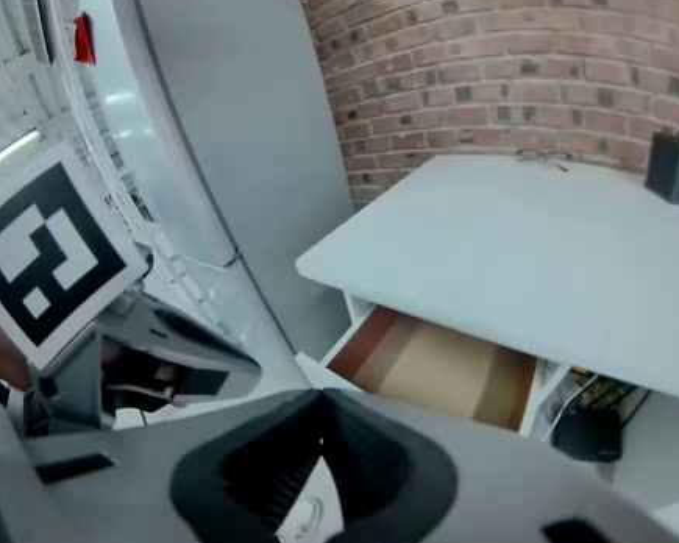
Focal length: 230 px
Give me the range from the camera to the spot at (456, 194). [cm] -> 38.5 cm.
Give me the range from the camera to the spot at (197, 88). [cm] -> 35.0 cm.
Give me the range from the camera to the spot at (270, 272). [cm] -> 61.6 cm.
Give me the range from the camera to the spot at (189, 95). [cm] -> 34.4 cm.
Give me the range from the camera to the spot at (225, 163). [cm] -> 44.7 cm.
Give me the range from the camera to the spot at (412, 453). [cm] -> 5.4 cm.
